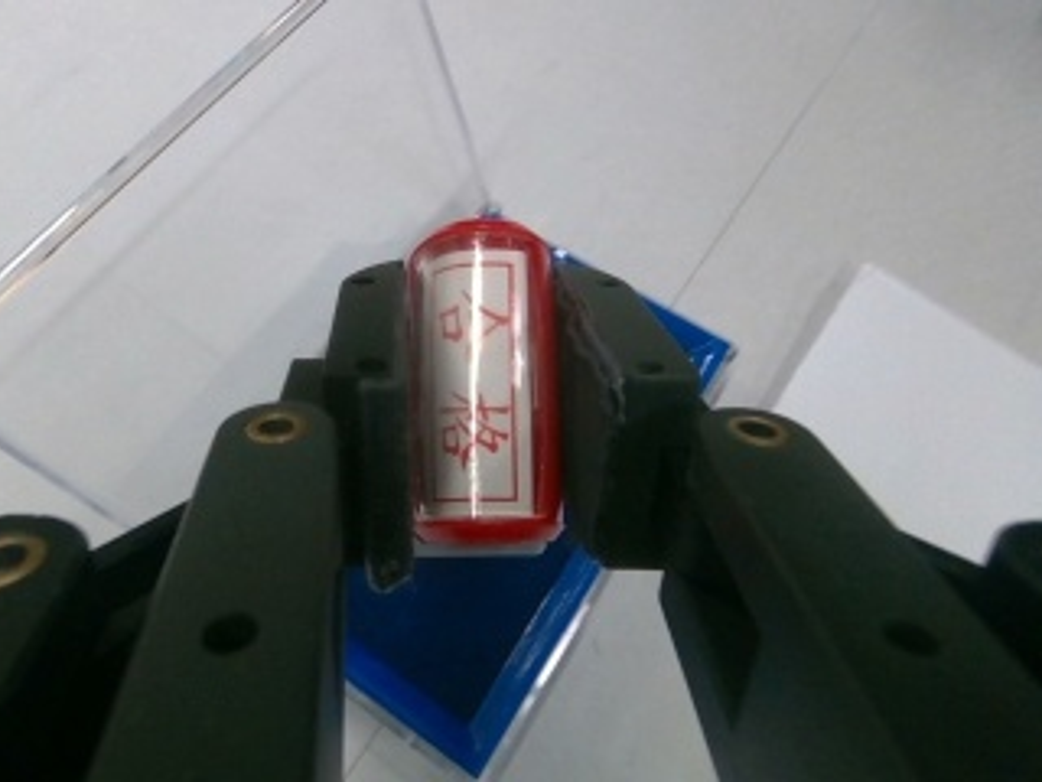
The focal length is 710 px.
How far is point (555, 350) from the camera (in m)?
0.11
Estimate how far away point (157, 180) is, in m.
0.24
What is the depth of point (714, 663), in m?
0.07
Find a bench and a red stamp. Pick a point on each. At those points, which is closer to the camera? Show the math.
Bench: pixel (880, 148), depth ≈ 25.0 cm
Red stamp: pixel (483, 392), depth ≈ 10.3 cm
Depths: 10.3 < 25.0
Closer to the camera: red stamp
